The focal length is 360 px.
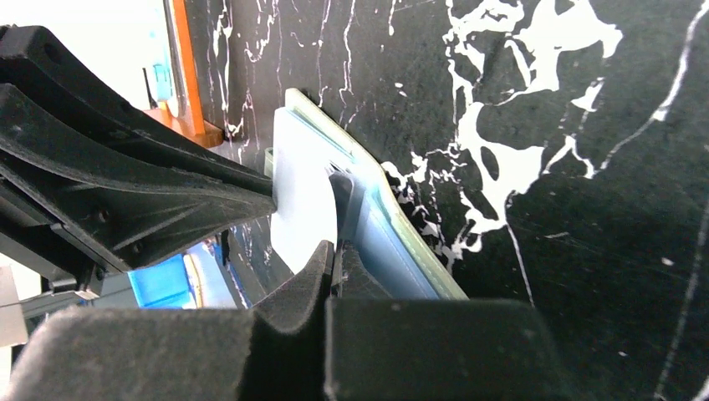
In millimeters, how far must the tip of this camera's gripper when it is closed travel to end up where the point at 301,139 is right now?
60

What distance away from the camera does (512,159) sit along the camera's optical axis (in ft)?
0.308

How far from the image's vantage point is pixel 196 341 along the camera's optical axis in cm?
3.2

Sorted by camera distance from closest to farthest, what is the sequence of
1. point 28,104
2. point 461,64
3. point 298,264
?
point 461,64 → point 28,104 → point 298,264

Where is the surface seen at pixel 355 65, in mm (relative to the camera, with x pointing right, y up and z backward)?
(0, 54, -140)

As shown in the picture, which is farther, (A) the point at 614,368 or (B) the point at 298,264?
(B) the point at 298,264

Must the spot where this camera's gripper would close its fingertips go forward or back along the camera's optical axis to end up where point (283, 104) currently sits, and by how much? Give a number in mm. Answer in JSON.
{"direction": "forward", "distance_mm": 52}

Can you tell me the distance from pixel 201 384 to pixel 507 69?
9.2cm

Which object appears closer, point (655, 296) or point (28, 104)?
point (655, 296)

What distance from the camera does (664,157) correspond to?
0.068 m

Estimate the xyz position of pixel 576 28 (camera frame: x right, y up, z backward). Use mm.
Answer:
(46, 37, -75)

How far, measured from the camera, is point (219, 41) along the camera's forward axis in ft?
0.889

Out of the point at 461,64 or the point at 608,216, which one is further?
the point at 461,64

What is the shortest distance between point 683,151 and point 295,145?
14.9 centimetres

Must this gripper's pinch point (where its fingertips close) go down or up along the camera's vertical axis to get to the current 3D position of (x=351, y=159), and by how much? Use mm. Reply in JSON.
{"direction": "up", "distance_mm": 37}

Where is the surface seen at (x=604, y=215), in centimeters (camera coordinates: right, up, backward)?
(5.5, -0.2, -7.9)

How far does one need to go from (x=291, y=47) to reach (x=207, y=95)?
189 mm

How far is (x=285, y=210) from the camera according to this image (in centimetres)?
20.0

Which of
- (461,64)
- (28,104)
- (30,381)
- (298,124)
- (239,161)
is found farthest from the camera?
(239,161)

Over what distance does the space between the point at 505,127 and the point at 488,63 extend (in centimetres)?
1.7

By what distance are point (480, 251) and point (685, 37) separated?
0.222 ft

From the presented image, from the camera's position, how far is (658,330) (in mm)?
75

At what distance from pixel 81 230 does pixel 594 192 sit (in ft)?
0.595

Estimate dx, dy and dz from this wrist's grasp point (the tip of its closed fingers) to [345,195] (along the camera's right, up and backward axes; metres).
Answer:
(0.004, 0.021, -0.004)

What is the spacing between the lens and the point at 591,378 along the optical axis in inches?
3.54

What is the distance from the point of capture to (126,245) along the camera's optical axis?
0.179 metres

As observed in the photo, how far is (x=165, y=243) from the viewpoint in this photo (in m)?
0.191
